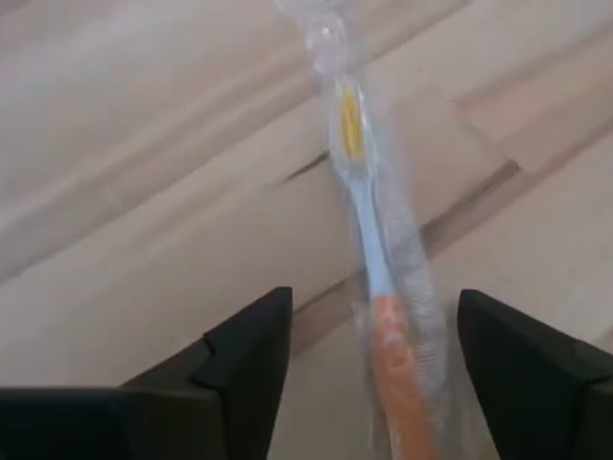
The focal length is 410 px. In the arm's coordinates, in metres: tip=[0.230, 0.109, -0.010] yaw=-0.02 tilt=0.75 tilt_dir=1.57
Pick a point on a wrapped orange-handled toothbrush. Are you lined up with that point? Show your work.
Wrapped orange-handled toothbrush: at (374, 276)
Where the gripper would land if lowered straight down: (373, 312)
Error right in the image: about 0.001 m
Error up in the image: about 0.011 m
Image right, in the arm's axes = (cos(yaw), sin(yaw)) = (cos(-0.02), sin(-0.02)) = (1.000, -0.020)
Image up, in the arm's axes = (-sin(yaw), cos(yaw)) = (0.020, 1.000)
Move = error right * image right + error up * image up = 0.001 * (1.000, -0.020) + 0.011 * (0.020, 1.000) = (0.001, 0.011) m
Target = tip + move = (0.230, 0.109) + (0.001, 0.011) = (0.231, 0.120) m
Distance to move = sqrt(0.001^2 + 0.011^2) = 0.011 m
Lined up (within 0.02 m)? 0.011 < 0.02, so yes
